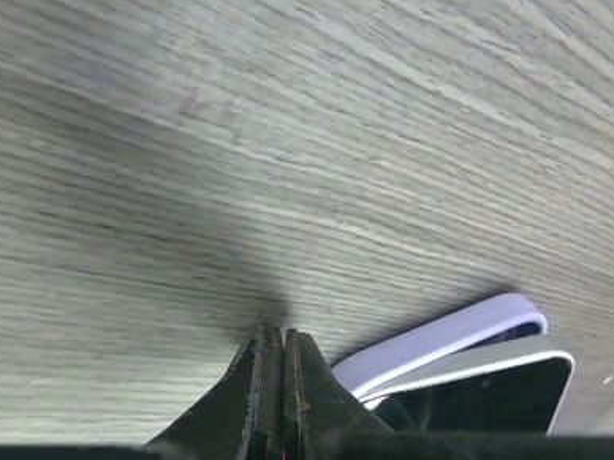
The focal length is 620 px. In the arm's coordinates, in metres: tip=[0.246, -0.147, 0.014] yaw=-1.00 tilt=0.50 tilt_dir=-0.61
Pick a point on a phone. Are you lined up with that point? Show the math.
Phone: pixel (505, 386)
Spot straight below the gripper: (273, 333)
Error right in the picture ≈ 0.064 m
Error up in the picture ≈ -0.032 m
Picture right, in the arm's axes = (cos(yaw), sin(yaw)) = (cos(-1.00), sin(-1.00)) = (0.540, -0.841)
Picture up, in the arm's axes = (-sin(yaw), cos(yaw)) = (0.841, 0.540)
Move = error right · picture right + error up · picture up = 0.064 · (0.540, -0.841) + (-0.032) · (0.841, 0.540) = (0.008, -0.071) m
Goal = tip + move = (0.246, -0.147) + (0.008, -0.071) = (0.254, -0.218) m
Distance to move = √(0.008² + (-0.071)²) = 0.071 m
Lined up (within 0.02 m)? 0.071 ≥ 0.02, so no
